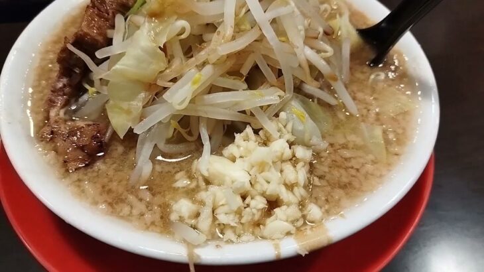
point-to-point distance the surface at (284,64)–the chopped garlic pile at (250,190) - 0.07 meters
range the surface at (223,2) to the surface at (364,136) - 0.10 meters
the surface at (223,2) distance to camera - 0.33 meters
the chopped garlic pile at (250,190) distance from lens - 0.31 meters
